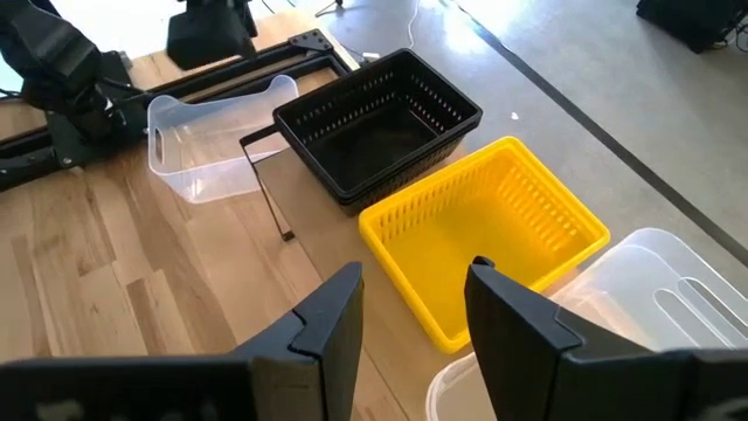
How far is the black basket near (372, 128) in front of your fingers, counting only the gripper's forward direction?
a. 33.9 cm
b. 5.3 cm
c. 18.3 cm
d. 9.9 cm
a
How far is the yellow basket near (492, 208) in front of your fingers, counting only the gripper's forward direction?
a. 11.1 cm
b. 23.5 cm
b
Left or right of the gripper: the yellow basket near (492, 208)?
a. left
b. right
b
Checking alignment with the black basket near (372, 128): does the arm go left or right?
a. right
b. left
b
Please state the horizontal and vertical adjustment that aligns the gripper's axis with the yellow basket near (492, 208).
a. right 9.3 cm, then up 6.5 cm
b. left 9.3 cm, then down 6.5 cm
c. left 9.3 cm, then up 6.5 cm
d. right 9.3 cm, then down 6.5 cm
d
